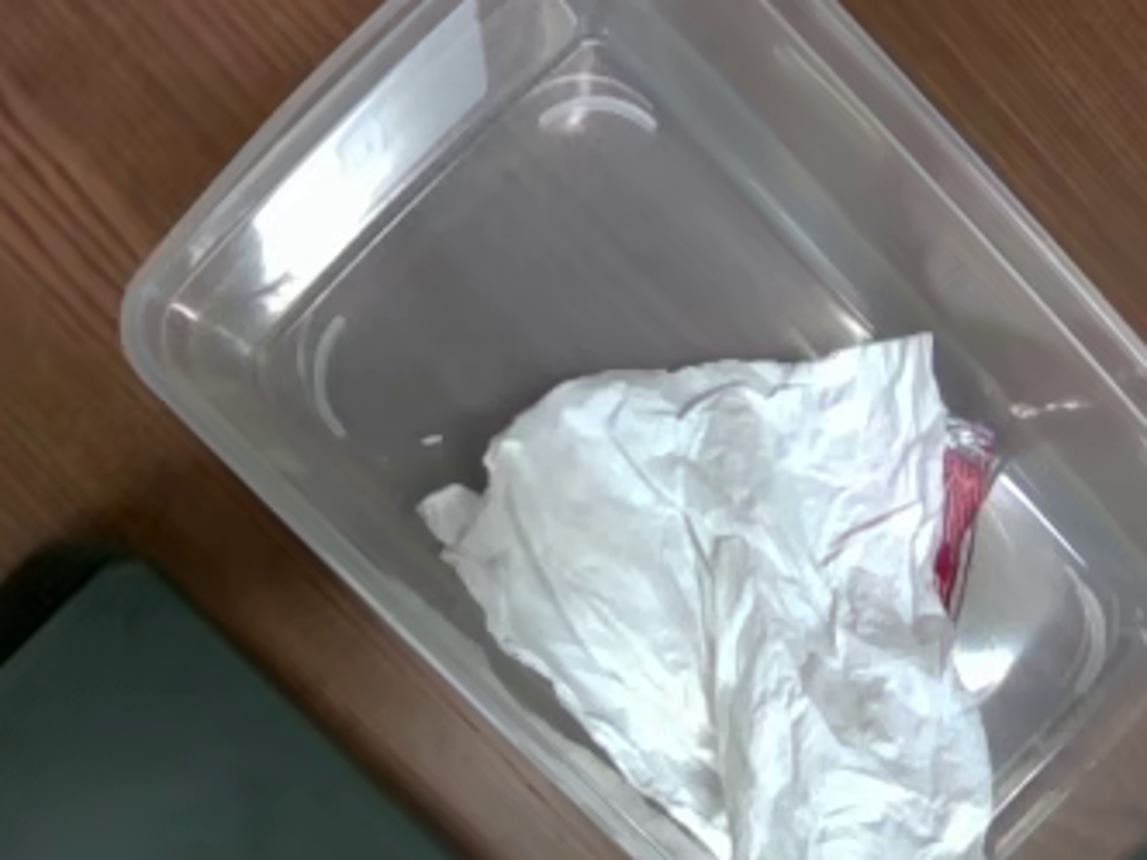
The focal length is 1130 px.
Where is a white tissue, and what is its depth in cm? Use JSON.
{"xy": [689, 543], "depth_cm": 33.8}
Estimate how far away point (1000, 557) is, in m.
0.400
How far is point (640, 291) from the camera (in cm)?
37.9
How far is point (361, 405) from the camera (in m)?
0.372
